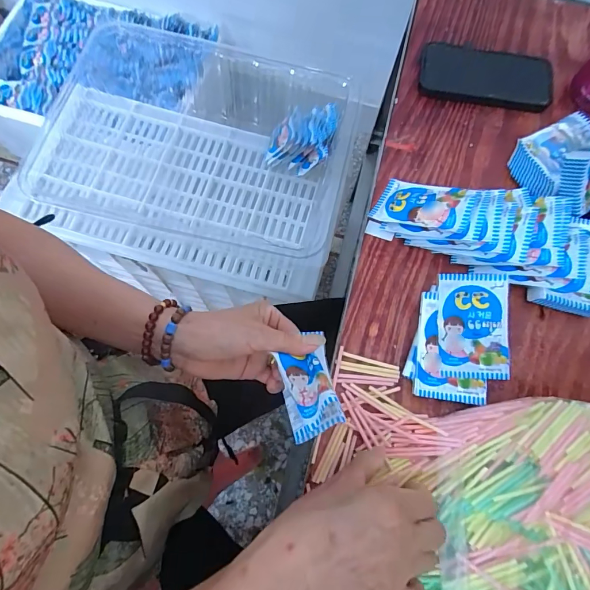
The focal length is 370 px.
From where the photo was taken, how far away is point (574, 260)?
37.2cm

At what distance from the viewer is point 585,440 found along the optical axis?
31.4cm

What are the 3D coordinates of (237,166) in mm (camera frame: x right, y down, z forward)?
(-111, -247, 718)

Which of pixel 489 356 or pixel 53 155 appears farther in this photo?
pixel 53 155

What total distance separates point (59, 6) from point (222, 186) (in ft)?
2.733

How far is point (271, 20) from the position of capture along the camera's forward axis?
0.978 meters

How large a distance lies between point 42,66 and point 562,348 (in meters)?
1.280

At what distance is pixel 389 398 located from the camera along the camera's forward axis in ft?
1.215

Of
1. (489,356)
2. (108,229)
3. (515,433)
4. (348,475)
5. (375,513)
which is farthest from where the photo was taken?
(108,229)

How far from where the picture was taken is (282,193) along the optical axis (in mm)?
687

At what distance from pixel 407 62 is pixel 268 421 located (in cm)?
80.7

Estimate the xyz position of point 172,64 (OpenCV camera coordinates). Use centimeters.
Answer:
(-29.9, -56.6, 91.5)

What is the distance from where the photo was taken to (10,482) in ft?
0.607

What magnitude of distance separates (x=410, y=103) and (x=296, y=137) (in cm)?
20.6

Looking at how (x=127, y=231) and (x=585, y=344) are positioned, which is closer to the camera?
(x=585, y=344)

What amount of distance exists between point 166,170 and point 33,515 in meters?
0.629

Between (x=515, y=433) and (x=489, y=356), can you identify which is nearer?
(x=515, y=433)

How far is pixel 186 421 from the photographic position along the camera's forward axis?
448 millimetres

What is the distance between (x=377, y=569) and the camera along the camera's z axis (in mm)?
263

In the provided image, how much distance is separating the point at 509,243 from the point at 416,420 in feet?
0.664

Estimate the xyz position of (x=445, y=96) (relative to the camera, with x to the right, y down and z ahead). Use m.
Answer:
(0.196, -0.257, 0.485)

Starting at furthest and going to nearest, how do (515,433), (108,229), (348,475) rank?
(108,229) > (515,433) > (348,475)

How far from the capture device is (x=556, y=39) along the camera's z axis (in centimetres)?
52.5
